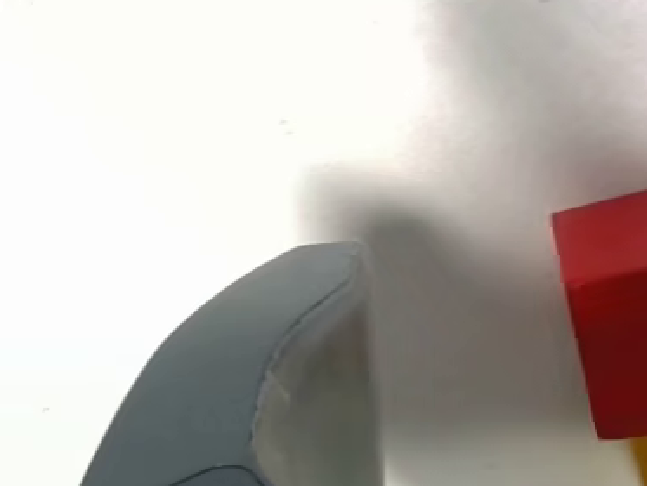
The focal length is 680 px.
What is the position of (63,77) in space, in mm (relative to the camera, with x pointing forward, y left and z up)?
(176, 64, 41)

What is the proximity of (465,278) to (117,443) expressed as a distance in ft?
0.367

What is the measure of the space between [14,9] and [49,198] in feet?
0.157

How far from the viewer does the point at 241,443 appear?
0.076 metres

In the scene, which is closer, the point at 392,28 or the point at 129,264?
the point at 392,28

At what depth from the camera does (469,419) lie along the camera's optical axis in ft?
0.624

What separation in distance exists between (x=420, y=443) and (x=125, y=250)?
10.2 cm

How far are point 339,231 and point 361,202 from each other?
1.0cm

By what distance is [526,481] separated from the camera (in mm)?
195

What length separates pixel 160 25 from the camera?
0.165 meters

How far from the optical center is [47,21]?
171 mm

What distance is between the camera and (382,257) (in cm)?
17.6

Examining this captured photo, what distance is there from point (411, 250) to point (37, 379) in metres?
0.131

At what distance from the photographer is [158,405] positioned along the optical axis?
0.085 metres

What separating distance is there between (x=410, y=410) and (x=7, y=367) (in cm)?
13.0

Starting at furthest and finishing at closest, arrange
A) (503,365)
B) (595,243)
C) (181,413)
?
(503,365)
(595,243)
(181,413)

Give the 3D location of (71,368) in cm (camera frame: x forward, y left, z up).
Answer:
(21.5, 7.9, -4.0)

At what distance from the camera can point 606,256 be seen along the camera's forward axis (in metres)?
0.130

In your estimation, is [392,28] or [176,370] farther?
[392,28]

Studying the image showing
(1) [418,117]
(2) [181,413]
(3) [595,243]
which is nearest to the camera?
(2) [181,413]

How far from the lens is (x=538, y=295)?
0.559 feet

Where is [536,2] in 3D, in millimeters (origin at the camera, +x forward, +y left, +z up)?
(144, -45, 50)

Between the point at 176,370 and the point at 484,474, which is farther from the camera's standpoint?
the point at 484,474
